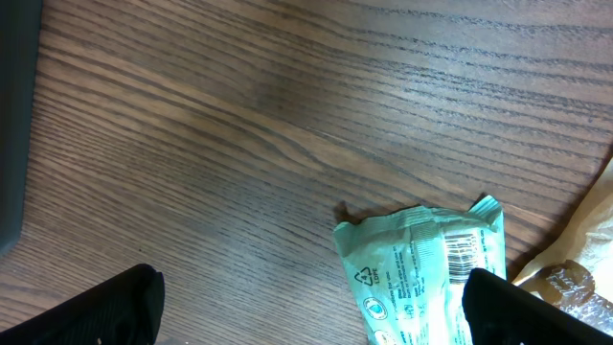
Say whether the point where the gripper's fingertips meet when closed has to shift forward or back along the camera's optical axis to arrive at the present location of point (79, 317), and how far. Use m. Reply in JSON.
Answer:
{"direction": "back", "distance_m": 0.031}

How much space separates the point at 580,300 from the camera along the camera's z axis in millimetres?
138

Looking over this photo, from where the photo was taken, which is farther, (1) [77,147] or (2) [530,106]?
(1) [77,147]

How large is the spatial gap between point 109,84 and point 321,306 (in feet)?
0.558

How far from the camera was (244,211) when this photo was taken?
173 millimetres

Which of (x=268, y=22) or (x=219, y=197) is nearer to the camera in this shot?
(x=268, y=22)

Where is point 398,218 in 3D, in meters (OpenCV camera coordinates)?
(0.047, 0.023, 0.160)

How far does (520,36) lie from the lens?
13.4 centimetres

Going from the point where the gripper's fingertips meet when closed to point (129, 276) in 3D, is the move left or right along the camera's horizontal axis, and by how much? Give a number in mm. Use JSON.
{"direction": "left", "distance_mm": 47}

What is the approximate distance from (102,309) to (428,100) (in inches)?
5.68

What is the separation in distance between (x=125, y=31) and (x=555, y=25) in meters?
0.197

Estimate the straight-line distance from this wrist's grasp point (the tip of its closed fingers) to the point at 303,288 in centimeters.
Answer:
9.4

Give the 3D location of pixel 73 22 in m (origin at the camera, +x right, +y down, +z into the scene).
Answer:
(-0.118, -0.076, 0.155)

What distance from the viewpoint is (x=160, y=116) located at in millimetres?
164

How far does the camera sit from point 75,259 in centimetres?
19.8

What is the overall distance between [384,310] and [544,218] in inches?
3.65

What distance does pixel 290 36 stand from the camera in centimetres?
14.5

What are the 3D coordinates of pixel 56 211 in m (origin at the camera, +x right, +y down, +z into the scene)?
(-0.154, 0.023, 0.189)

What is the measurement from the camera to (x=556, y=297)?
0.470 feet

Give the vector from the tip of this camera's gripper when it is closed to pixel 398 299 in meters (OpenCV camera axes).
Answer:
(0.045, 0.027, 0.053)

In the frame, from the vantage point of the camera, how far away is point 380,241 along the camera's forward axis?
150 millimetres

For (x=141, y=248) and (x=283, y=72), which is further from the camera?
(x=141, y=248)

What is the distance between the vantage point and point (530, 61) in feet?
0.447

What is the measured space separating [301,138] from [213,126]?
47 millimetres

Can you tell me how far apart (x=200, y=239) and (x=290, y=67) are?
0.110 metres
